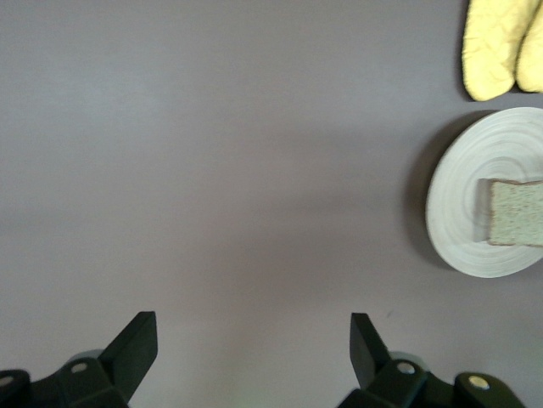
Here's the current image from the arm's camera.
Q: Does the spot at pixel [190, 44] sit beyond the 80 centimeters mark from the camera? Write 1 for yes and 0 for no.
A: 0
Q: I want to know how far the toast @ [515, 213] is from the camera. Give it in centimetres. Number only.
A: 60.4
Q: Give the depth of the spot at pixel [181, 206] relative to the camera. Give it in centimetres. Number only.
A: 52.9
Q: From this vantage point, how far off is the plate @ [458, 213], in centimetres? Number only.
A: 58.4
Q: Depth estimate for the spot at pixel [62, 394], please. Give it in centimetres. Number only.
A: 9.4
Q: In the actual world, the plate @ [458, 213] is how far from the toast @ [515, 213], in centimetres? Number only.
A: 11.9
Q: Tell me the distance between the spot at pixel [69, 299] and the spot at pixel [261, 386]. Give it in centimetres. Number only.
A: 38.8
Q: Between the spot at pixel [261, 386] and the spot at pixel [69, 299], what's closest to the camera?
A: spot at pixel [69, 299]
